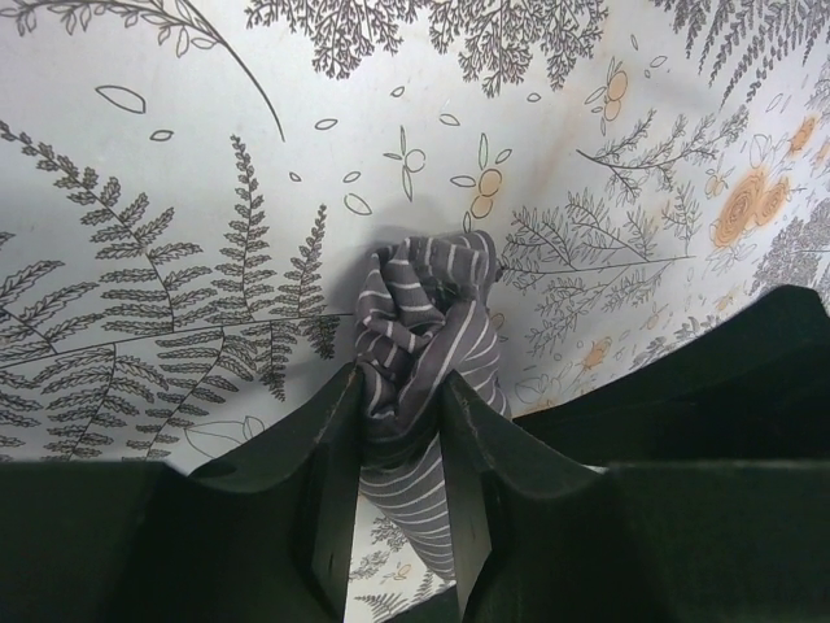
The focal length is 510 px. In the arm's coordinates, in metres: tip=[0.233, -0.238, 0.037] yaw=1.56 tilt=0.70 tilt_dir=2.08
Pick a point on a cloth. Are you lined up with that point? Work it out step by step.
Cloth: at (424, 327)
Going straight down, the gripper lands at: (362, 344)
Gap right in the image ≈ 0.007 m
Gap up in the image ≈ 0.016 m
Image right, in the arm's axes = (cos(yaw), sin(yaw)) = (cos(1.56), sin(1.56)) = (0.011, 1.000)
Image up, in the arm's axes = (-sin(yaw), cos(yaw)) = (-1.000, 0.011)
Move = gap right * image right + gap up * image up = 0.007 * (0.011, 1.000) + 0.016 * (-1.000, 0.011) = (-0.016, 0.007) m
Target = tip + move = (0.233, -0.238) + (-0.016, 0.007) = (0.217, -0.231) m
Distance to move = sqrt((-0.016)^2 + 0.007^2) = 0.017 m
Lined up (within 0.02 m)? 0.017 < 0.02, so yes
